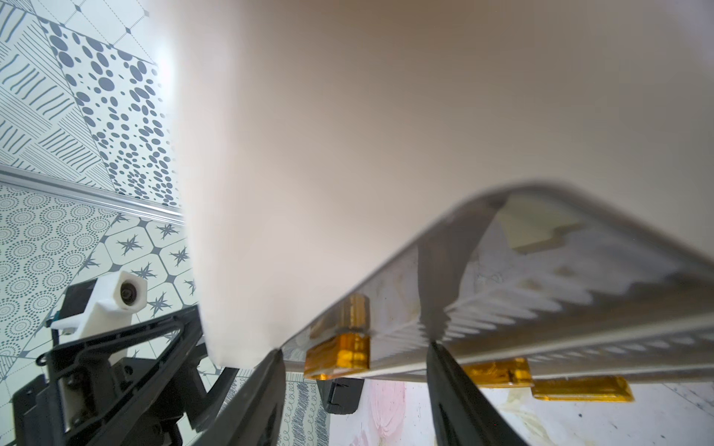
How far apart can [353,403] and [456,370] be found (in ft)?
1.526

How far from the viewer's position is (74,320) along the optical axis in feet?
0.619

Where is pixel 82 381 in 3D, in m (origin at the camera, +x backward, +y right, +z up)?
(-0.143, -0.155, -0.087)

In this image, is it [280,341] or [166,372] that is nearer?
[280,341]

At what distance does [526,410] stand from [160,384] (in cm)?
27.8

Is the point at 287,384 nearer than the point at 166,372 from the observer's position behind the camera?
No

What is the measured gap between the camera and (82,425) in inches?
5.03

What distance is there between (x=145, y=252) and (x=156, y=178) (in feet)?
0.574

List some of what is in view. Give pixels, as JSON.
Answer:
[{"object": "gold handle", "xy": [337, 355]}]

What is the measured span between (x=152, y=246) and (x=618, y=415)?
2.698 ft

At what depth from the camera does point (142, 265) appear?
597 millimetres

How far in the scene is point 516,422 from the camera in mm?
219

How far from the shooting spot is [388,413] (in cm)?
38.1

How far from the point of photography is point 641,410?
157 millimetres

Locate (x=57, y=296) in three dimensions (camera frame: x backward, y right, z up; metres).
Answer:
(-0.506, -0.599, -0.147)

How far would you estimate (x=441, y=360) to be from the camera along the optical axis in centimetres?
8.3

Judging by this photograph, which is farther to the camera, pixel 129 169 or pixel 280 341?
pixel 129 169

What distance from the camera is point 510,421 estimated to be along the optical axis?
224mm
